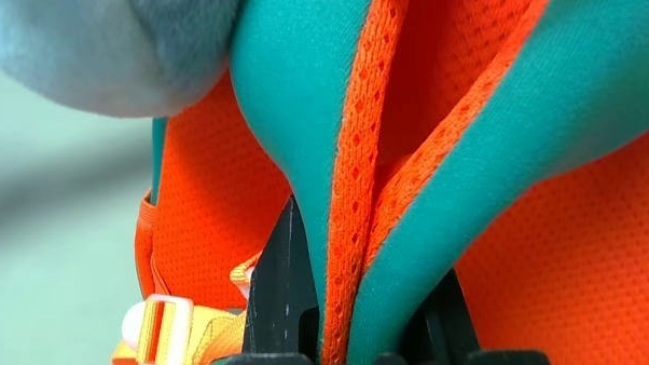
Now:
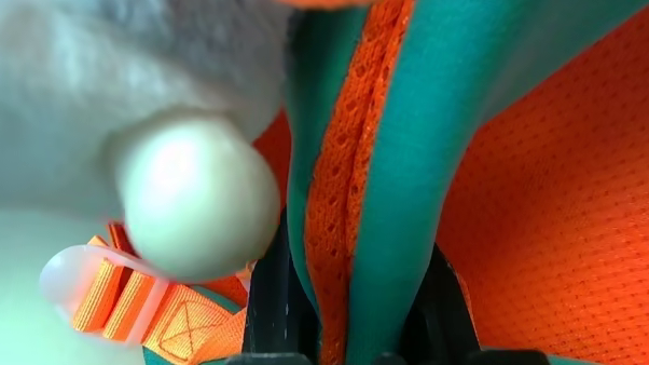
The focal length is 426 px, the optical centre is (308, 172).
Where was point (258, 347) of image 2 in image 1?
on the gripper
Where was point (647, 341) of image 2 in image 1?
out of view
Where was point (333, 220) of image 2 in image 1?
moved
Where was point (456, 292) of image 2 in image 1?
on the gripper
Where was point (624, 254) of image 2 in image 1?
out of view
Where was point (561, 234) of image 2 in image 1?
out of view
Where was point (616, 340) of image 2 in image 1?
out of view
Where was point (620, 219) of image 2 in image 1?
out of view
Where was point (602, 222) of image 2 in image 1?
out of view
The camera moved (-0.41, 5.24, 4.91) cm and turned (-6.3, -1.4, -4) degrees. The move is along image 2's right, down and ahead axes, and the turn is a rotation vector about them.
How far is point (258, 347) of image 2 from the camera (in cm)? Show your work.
Match in image 1: it moves with the camera, so can't triangulate
Depth ≈ 7.3 cm
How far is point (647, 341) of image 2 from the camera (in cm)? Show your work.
Match in image 1: out of view, so can't triangulate
Depth ≈ 11.8 cm
